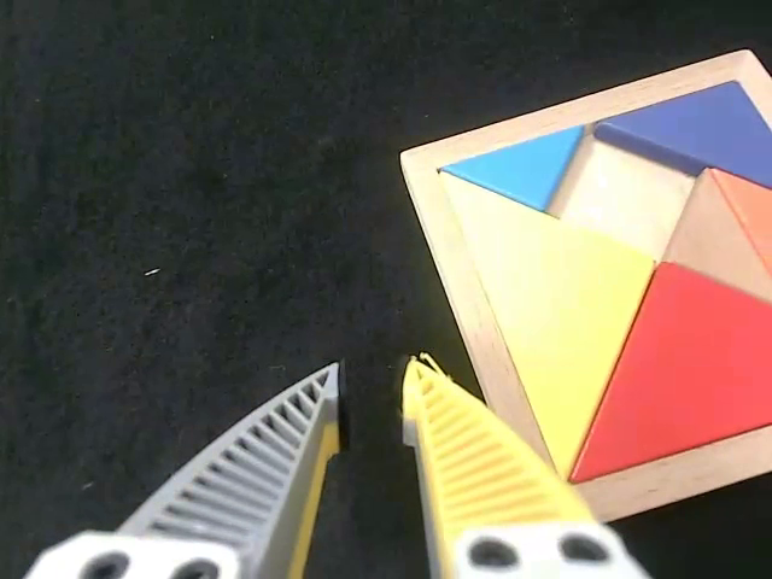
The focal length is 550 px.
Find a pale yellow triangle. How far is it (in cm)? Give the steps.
Location: (563, 286)
Endpoints: (500, 326), (652, 267)
Apparent span = sqrt((652 - 500)**2 + (326 - 267)**2) = 163 px
Physical span ~ 4.7 cm
Depth = focal length * physical span / apparent span = 550 * 4.7 / 163 = 15.9 cm
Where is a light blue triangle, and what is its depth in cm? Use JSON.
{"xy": [524, 171], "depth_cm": 17.4}
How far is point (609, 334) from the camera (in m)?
0.153
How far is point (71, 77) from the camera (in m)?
0.208
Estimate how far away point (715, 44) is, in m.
0.187
